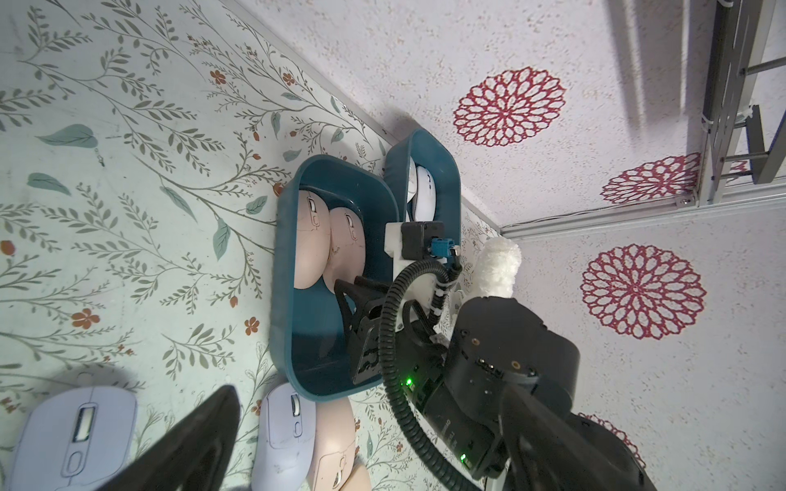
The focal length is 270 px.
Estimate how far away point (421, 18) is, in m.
0.35
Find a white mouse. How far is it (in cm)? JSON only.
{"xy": [287, 413], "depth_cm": 28.1}
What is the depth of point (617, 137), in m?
0.49
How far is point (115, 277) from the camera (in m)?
0.22
